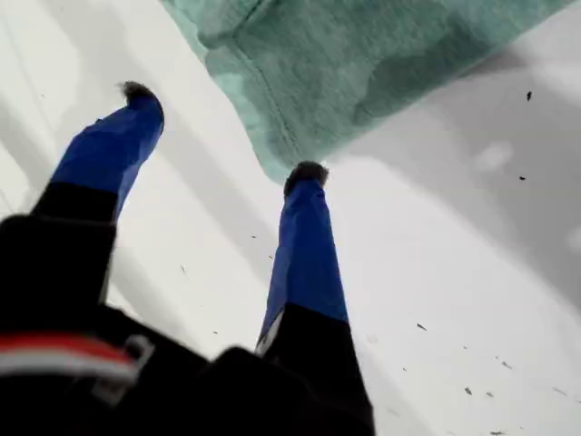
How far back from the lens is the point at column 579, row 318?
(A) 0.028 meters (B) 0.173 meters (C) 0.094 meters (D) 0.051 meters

B

